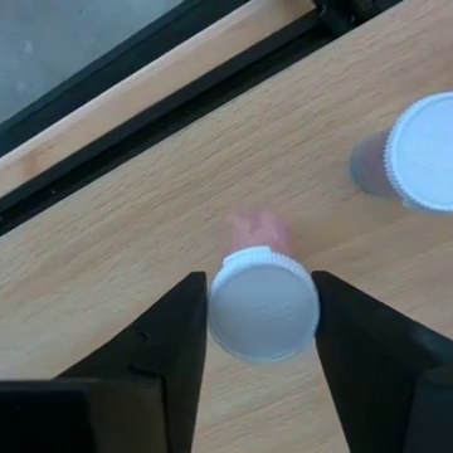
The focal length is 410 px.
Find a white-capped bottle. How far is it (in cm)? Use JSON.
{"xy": [262, 303], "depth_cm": 9.3}
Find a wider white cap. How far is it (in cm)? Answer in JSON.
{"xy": [451, 150], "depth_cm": 9.0}
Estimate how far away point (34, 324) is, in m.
0.175
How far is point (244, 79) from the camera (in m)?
0.182
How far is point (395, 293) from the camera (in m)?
0.156
